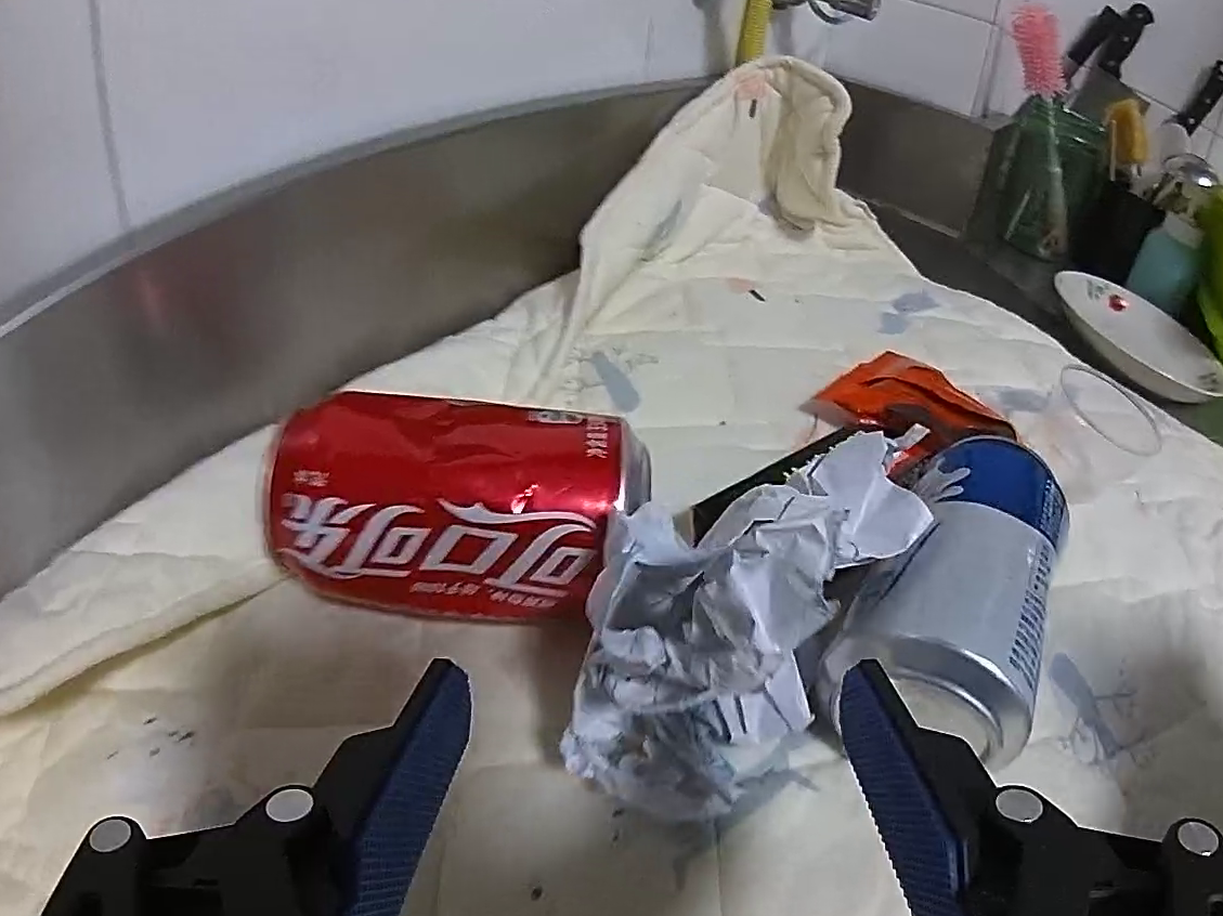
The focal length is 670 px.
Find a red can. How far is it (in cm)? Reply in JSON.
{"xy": [452, 510], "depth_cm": 17.1}
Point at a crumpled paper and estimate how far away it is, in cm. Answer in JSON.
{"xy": [721, 616], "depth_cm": 13.4}
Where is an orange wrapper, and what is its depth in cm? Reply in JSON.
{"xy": [907, 396], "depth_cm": 28.5}
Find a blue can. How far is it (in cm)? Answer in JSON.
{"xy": [965, 589], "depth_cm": 15.9}
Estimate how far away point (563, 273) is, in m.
0.365
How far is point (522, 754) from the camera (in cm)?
18.0
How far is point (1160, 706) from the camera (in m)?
0.207
